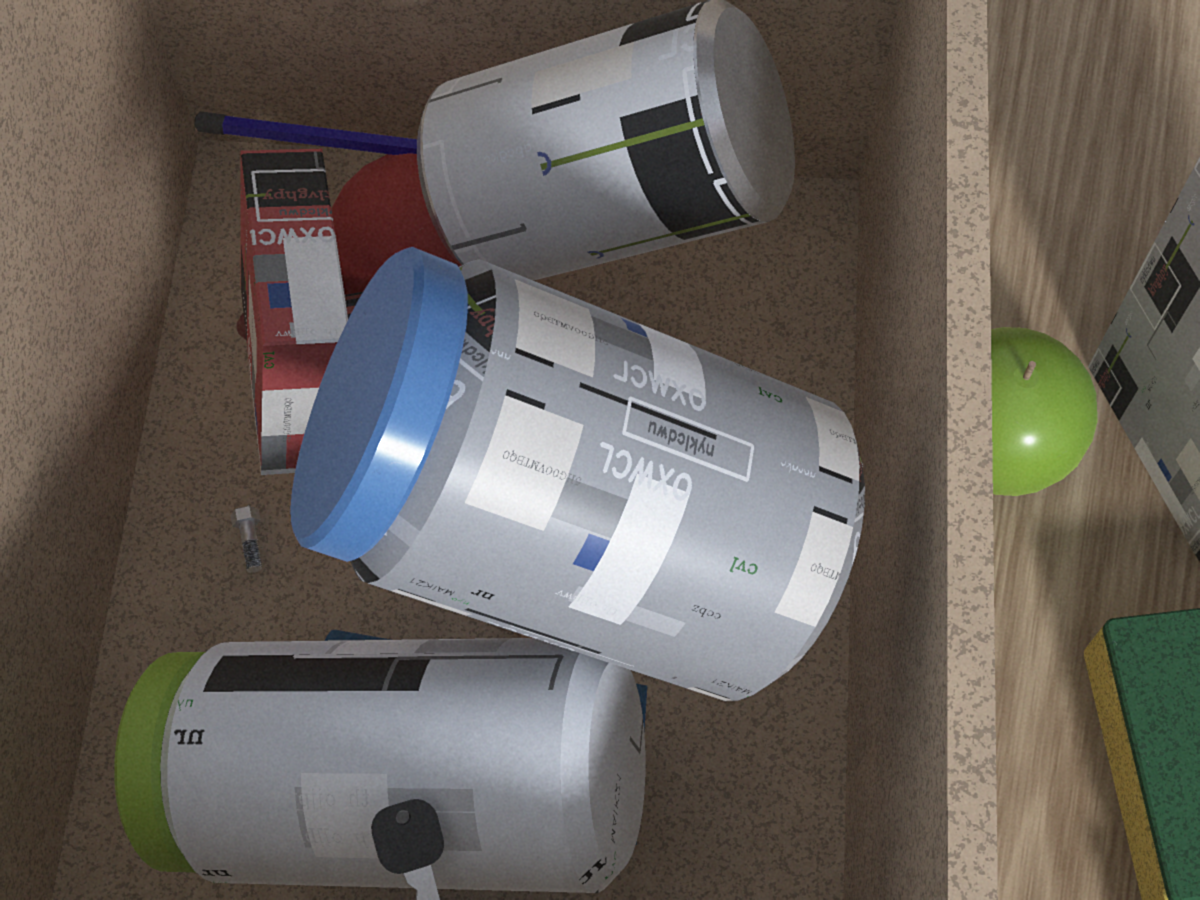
Question: I'm checking: the box located at (x=287, y=293) further than 30 inches from the camera? Write 1 for yes and 0 for no.
Answer: 0

Question: Can you tell how far the spot at (x=802, y=217) is from the camera? Answer in inches. A rough figure will do. Number only.
Answer: 30

Question: More than 50 inches between the camera and the can located at (x=610, y=145)? Write 1 for yes and 0 for no.
Answer: 0

Question: The jar located at (x=372, y=740) is how far from the camera? Answer in inches. A rough figure will do. Number only.
Answer: 20

